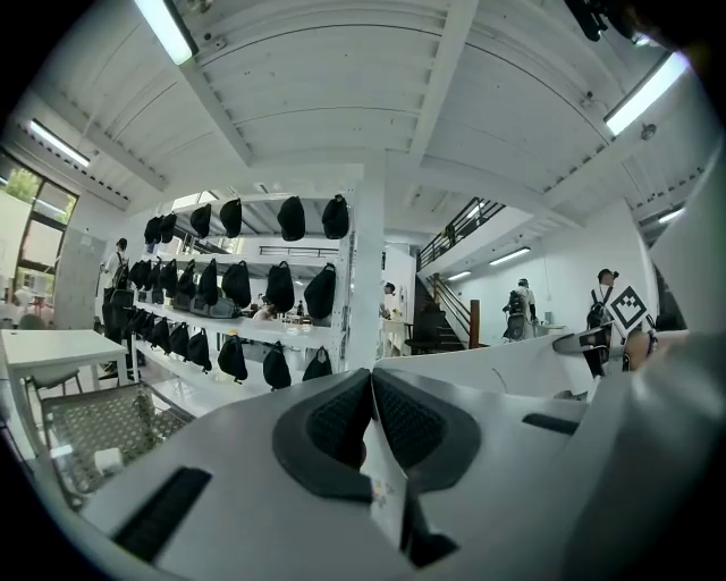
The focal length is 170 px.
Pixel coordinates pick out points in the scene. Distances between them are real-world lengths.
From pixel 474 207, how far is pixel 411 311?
2.974 m

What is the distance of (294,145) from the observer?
1.459 metres

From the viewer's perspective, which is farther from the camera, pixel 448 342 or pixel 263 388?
pixel 448 342

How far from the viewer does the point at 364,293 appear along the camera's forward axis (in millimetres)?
1340

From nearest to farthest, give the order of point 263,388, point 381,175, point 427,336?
point 263,388
point 381,175
point 427,336

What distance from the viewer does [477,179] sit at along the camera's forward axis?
5.080 feet

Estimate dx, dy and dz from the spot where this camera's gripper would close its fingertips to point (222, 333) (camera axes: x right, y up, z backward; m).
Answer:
(-0.819, -0.201, -0.683)

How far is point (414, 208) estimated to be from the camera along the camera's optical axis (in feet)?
22.264

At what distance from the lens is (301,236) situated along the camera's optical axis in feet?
2.977

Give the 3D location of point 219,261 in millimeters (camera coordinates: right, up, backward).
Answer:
(-886, 163, -849)

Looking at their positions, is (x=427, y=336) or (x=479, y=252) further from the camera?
(x=479, y=252)

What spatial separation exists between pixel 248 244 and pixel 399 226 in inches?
245.22

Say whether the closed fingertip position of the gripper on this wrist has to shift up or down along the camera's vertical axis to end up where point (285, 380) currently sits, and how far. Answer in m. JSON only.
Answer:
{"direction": "down", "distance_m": 0.409}

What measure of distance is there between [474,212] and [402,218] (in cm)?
360.2

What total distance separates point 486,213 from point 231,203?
4.394m

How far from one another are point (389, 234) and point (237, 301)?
7.438 metres

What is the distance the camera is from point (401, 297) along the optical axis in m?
3.782

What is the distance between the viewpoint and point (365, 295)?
134.0 cm

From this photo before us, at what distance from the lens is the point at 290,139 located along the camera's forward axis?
4.472 feet

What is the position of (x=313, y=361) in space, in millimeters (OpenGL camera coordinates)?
(-247, -348, -761)

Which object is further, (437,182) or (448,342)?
(448,342)

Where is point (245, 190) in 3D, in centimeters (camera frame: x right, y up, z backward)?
(-374.9, 307.7, -427.6)

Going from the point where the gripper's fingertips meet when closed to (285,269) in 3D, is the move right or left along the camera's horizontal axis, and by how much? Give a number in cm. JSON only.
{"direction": "left", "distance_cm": 41.7}

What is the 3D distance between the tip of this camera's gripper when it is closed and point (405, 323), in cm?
306.6

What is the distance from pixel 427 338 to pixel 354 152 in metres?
2.900

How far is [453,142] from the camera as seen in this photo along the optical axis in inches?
50.74

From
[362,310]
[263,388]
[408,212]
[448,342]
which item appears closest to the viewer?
[263,388]
